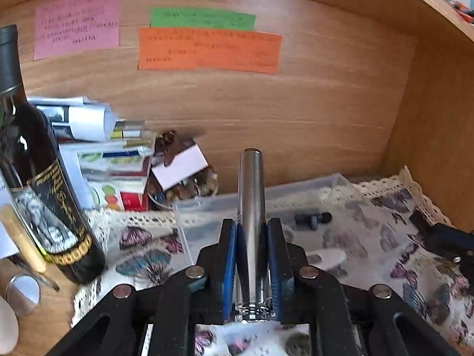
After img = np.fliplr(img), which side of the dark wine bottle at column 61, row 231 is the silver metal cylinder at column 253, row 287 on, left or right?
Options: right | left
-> left
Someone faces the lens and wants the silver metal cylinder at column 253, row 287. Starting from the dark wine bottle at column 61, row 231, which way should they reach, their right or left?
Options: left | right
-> left
